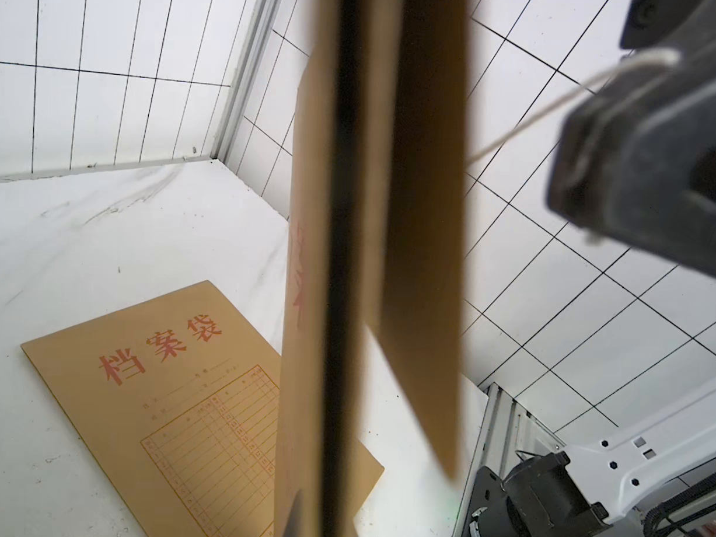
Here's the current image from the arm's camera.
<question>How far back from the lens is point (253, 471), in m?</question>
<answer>0.383 m</answer>
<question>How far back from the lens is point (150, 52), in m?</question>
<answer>0.579 m</answer>
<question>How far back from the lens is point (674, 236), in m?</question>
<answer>0.069 m</answer>
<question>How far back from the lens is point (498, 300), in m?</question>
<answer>0.704 m</answer>
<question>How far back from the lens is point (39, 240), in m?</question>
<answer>0.430 m</answer>
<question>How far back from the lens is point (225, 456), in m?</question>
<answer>0.378 m</answer>
